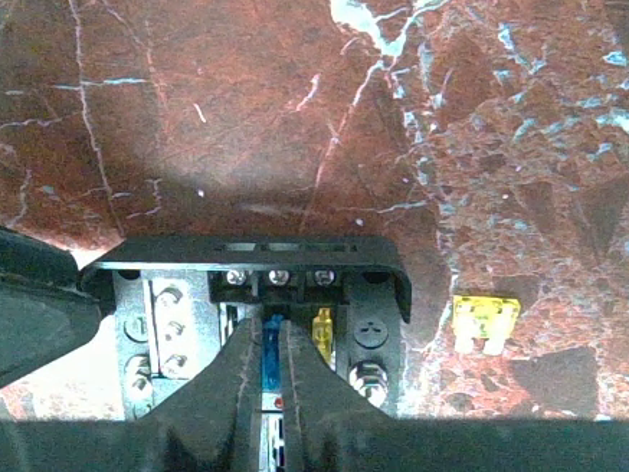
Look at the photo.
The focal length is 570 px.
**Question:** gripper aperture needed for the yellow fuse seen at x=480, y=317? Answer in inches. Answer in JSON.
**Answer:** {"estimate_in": 0.7}

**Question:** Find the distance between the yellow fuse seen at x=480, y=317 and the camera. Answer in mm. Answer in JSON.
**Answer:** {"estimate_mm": 171}

